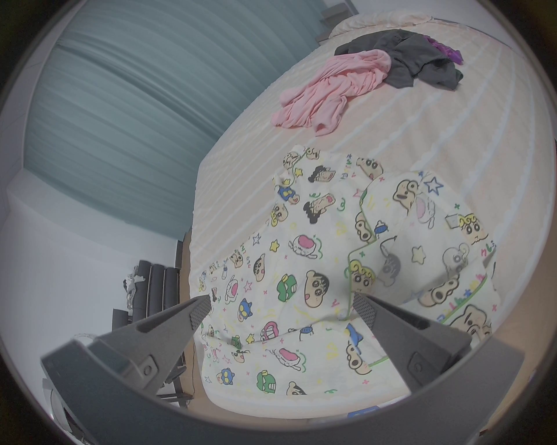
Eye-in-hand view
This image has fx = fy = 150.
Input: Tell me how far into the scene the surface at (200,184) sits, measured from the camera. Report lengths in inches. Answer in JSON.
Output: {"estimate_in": 34.2}
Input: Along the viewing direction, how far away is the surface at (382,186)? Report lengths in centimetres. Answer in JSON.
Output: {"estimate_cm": 17.7}
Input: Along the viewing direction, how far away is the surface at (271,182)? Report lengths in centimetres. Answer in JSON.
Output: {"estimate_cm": 37.7}
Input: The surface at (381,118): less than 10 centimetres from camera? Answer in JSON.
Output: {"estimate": false}
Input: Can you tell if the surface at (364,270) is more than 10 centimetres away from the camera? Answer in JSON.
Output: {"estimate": true}
